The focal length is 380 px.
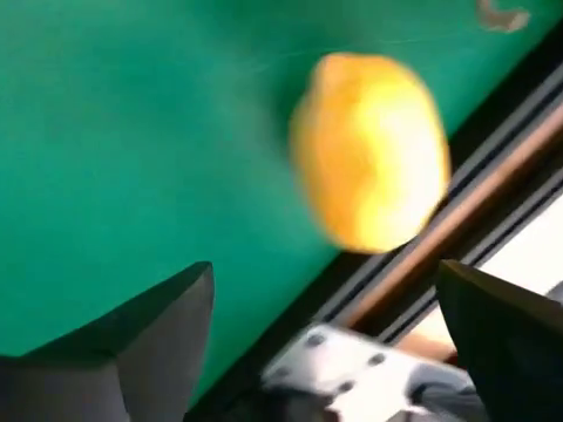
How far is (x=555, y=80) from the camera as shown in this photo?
0.557ft

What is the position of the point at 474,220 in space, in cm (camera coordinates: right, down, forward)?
(11.1, 0.6, 21.4)

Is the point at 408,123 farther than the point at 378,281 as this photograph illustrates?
No

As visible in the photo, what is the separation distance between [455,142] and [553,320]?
138 millimetres

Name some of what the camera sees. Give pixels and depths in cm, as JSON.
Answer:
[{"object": "yellow fruit", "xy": [370, 152], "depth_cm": 13.3}]

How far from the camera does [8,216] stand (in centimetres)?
15.9

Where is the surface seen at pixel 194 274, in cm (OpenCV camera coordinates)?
(-2.1, 1.6, 9.4)

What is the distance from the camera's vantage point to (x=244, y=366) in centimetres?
23.9

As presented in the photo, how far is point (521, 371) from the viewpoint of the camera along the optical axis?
0.235ft

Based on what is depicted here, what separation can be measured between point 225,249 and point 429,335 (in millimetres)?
167

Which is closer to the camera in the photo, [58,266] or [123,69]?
[123,69]

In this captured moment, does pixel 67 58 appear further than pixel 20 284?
No

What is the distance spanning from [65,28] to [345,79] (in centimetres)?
9.5

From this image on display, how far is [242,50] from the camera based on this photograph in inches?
5.70

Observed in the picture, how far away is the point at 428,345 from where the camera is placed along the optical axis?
0.898 feet

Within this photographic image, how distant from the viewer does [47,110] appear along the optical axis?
14.0cm

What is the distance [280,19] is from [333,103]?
1.61 inches

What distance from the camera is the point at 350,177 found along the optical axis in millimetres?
138
